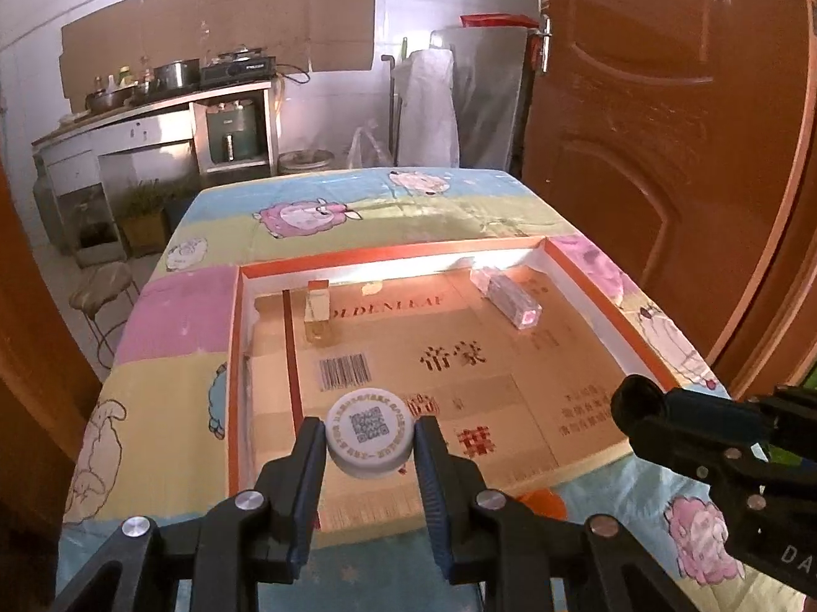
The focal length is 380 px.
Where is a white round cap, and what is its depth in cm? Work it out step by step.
Position in the image: (370, 433)
Opposite edges: (369, 388), (369, 477)
Size in pixels = 477 - 388 = 89 px
True size: about 3.0 cm
Depth = focal length * true size / size in pixels = 380 * 3.0 / 89 = 12.8 cm
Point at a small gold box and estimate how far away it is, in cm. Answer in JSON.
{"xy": [318, 312], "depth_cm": 27.5}
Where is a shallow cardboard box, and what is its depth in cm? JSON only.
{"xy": [593, 293], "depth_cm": 29.6}
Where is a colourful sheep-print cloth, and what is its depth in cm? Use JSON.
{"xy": [314, 219], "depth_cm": 44.8}
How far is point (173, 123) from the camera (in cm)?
127.5
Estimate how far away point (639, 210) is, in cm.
59.9
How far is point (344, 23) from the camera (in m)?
1.495
